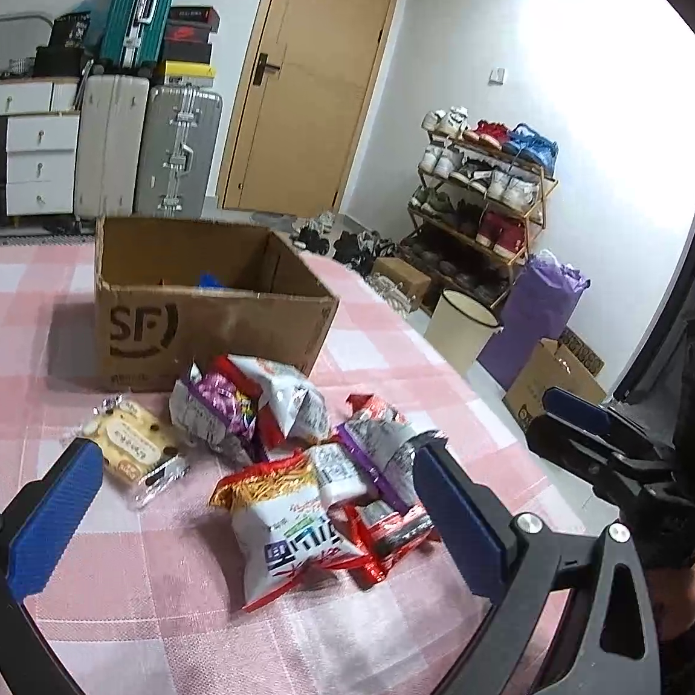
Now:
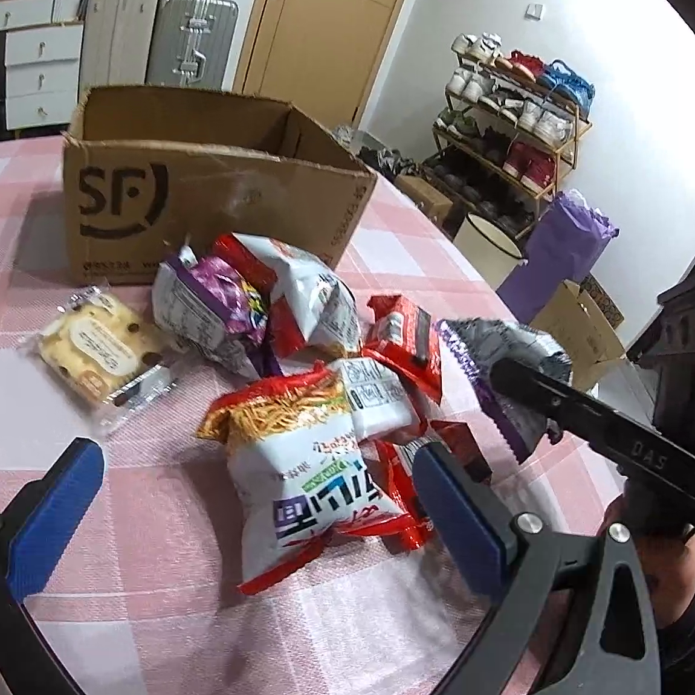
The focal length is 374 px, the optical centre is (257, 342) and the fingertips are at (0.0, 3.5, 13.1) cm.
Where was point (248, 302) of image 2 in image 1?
[241, 408]
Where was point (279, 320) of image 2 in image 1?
[265, 421]
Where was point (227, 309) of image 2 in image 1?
[226, 416]
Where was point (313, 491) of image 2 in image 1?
[292, 537]
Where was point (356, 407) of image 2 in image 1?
[326, 482]
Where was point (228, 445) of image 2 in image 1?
[231, 511]
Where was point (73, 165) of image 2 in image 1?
[106, 304]
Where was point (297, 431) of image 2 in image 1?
[278, 498]
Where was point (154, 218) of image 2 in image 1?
[167, 343]
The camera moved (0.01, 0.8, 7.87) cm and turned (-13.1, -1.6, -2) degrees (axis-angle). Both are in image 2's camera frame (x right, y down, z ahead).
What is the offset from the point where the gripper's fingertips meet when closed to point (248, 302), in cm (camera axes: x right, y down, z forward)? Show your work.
Same point in image 1: (241, 408)
Lens distortion: too large to triangulate
Estimated depth ≈ 22.3 cm
Right of the camera = (x - centre x) * depth / focal length = (248 - 257) * 22.3 / 374 = -0.5 cm
Down from the camera = (y - centre y) * depth / focal length = (302 - 342) * 22.3 / 374 = -2.4 cm
Offset = (right, down, depth) - fingertips = (-0.5, -2.4, 22.3) - (0.0, 3.5, 13.1) = (-0.5, -5.9, 9.2) cm
Is that point where the fingertips would close? no
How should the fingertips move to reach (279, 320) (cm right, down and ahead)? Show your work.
Same point in image 1: (265, 421)
Lens distortion: small
With the camera's turn undone = (265, 421) rotated by (13.1, 1.6, 2) degrees = (274, 335)
Parallax in y = 335 - 320 = 15 px
Pixels from centre = 335 - 342 = -7 px
Depth = (focal length * move down - pixels from centre * move ahead) / parallax = (374 * 0.8 - (-7) * 7.87) / 15 = (299.2 - (-55.09)) / 15 = 354.29 / 15 = 23.6 cm
Right of the camera = (x - centre x) * depth / focal length = (279 - 257) * 23.6 / 374 = 1.4 cm
Down from the camera = (y - centre y) * depth / focal length = (320 - 342) * 23.6 / 374 = -1.4 cm
Offset = (right, down, depth) - fingertips = (1.4, -1.4, 23.6) - (0.0, 3.5, 13.1) = (1.4, -4.9, 10.5) cm
Is that point where the fingertips would close? no
